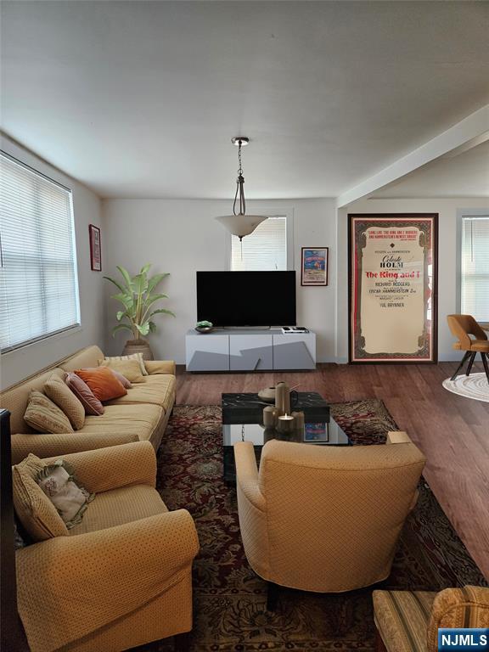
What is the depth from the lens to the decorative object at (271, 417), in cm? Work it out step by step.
Opposite edges: (270, 406), (270, 427)
Real span across the view ~ 15.3 cm
Apparent span = 427 - 406 = 21 px
Focal length ~ 430 px
Distance = focal length * real span / apparent span = 430 * 15.3 / 21 = 313.3 cm
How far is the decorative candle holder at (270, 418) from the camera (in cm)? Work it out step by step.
Opposite edges: (270, 406), (270, 427)
Real span across the view ~ 15.3 cm
Apparent span = 427 - 406 = 21 px
Distance = focal length * real span / apparent span = 430 * 15.3 / 21 = 313.3 cm
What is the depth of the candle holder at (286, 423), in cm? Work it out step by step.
Opposite edges: (285, 413), (285, 434)
Real span across the view ~ 14.6 cm
Apparent span = 434 - 413 = 21 px
Distance = focal length * real span / apparent span = 430 * 14.6 / 21 = 299.0 cm
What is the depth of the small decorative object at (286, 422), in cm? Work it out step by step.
Opposite edges: (285, 413), (285, 434)
Real span across the view ~ 14.4 cm
Apparent span = 434 - 413 = 21 px
Distance = focal length * real span / apparent span = 430 * 14.4 / 21 = 294.9 cm
